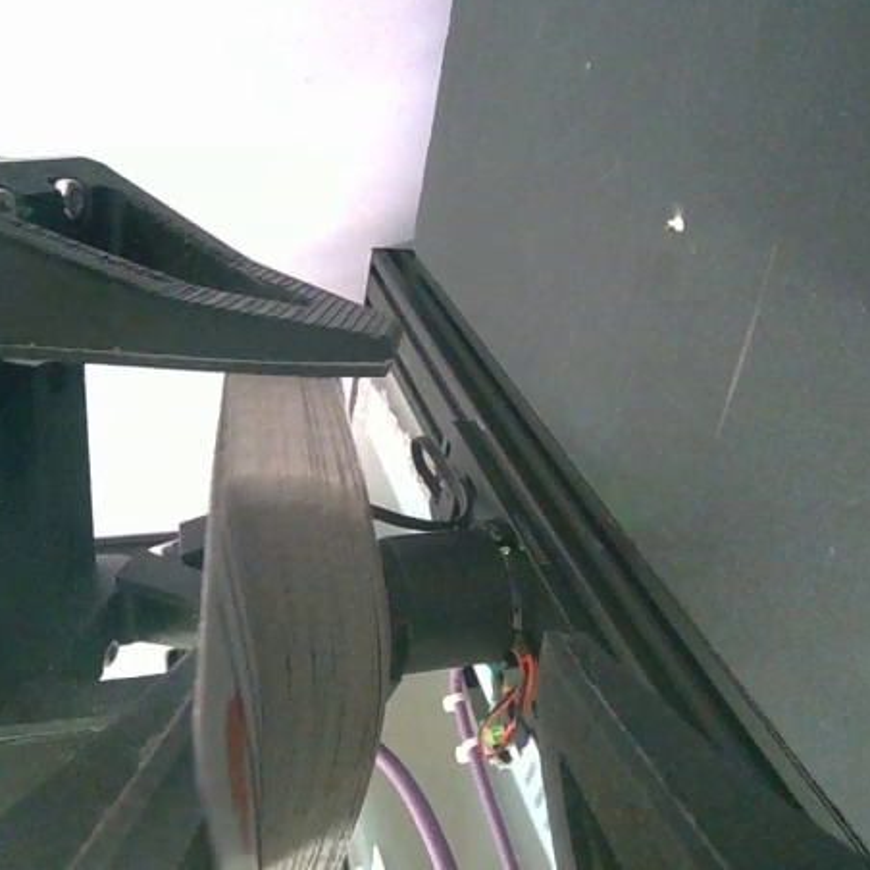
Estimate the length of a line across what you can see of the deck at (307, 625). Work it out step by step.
Physical span ≈ 2.1 cm
Edge pixels: (201, 621), (387, 629)
Span in pixels = sqrt((387 - 201)^2 + (629 - 621)^2) = 186 px
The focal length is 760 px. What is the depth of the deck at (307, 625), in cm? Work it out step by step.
Distance from the camera = focal length * physical span / span in pixels = 760 * 2.1 / 186 = 8.6 cm
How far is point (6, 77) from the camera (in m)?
0.455
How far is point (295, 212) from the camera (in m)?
0.553
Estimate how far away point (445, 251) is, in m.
0.448
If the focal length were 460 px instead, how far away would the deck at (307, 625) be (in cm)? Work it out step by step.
Distance from the camera = focal length * physical span / span in pixels = 460 * 2.1 / 186 = 5.2 cm
